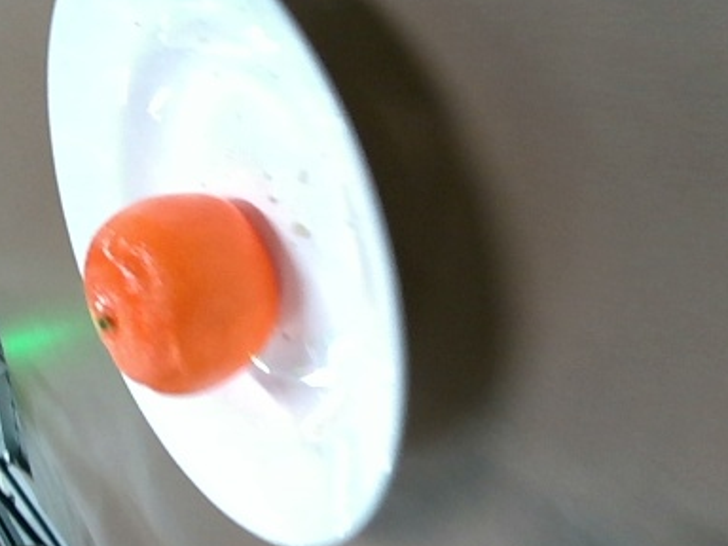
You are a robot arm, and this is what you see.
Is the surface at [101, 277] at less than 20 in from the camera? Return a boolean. true
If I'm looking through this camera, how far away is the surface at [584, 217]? Depth: 6.8 in.
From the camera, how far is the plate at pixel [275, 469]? About 10.6 in.
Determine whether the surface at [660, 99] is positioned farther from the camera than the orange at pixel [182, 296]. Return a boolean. false
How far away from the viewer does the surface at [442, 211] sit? 8.1 in from the camera.
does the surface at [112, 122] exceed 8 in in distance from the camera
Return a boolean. true
